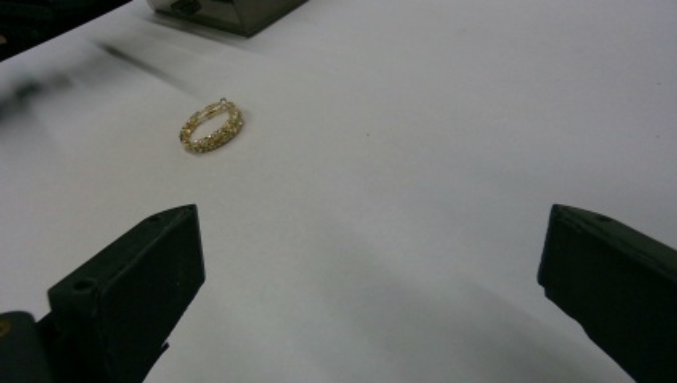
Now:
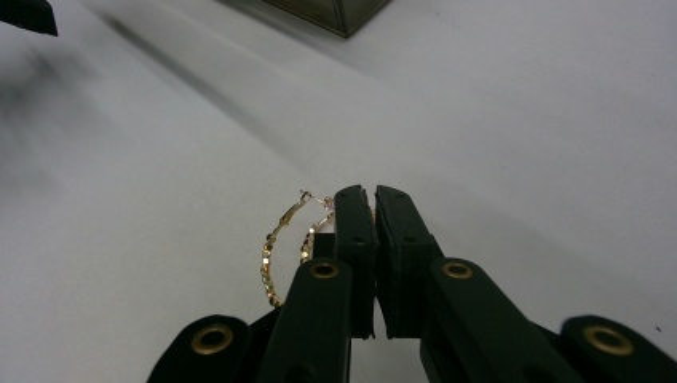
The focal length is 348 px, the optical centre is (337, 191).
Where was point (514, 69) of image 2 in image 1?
[340, 40]
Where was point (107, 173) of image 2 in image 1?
[77, 117]
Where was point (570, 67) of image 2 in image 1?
[371, 36]
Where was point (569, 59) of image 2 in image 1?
[372, 32]
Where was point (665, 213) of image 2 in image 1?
[393, 90]
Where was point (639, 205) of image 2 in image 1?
[381, 89]
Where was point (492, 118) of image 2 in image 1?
[318, 63]
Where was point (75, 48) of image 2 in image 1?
[75, 62]
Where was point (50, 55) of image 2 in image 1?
[57, 67]
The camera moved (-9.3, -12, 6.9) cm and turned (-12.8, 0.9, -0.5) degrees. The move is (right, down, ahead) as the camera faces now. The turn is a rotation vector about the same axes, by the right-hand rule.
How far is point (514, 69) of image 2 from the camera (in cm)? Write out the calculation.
In image 1: (340, 40)
Lens distortion: small
Without the rotation = (340, 40) rotated by (12.8, -0.9, 0.5) degrees = (336, -64)
Parallax in x = 336 - 514 = -178 px
Pixels from centre = 336 - 337 = -1 px
Depth = (focal length * move right - pixels from centre * move ahead) / parallax = (348 * (-9.3) - (-1) * 6.9) / (-178) = (-3236.4 - (-6.9)) / (-178) = -3229.5 / (-178) = 18.1 cm
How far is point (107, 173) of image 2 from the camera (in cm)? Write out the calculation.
In image 1: (77, 117)
Lens distortion: small
Without the rotation = (77, 117) rotated by (12.8, -0.9, 0.5) degrees = (48, 26)
Parallax in y = 26 - 173 = -147 px
Pixels from centre = 26 - 191 = -165 px
Depth = (focal length * move down - pixels from centre * move ahead) / parallax = (348 * (-12) - (-165) * 6.9) / (-147) = (-4176 - (-1138.5)) / (-147) = -3037.5 / (-147) = 20.7 cm
